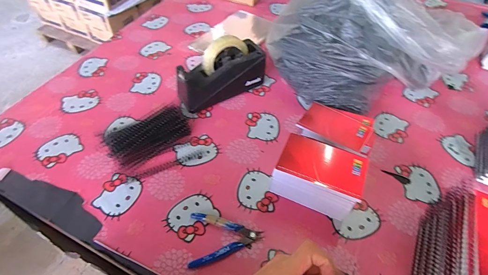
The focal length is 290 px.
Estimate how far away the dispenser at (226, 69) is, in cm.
65.4
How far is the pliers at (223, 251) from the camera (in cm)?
46.4
